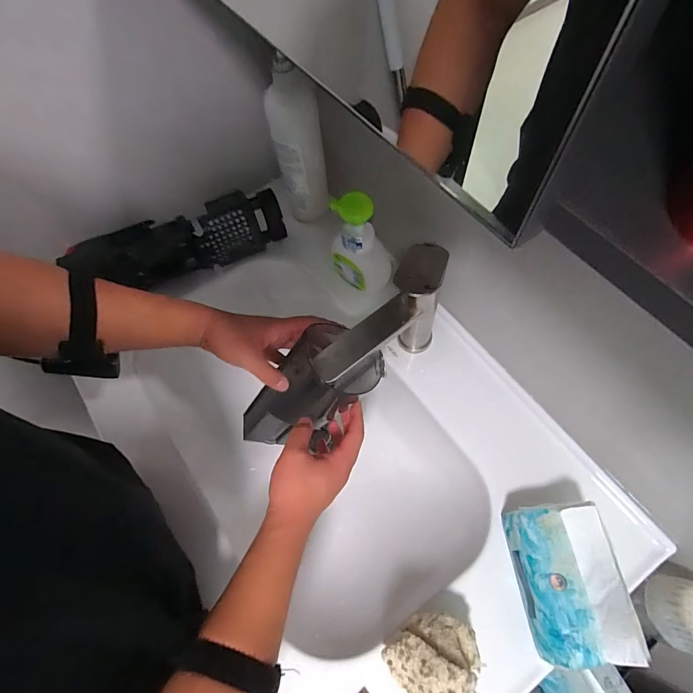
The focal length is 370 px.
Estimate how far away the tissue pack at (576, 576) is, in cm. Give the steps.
Edges: (551, 505), (594, 667)
True size: about 17.6 cm
Size in the image = sqrt((594 - 551)^2 + (667 - 505)^2) = 168 px
Distance = focal length * true size / size in the image = 370 * 17.6 / 168 = 38.8 cm
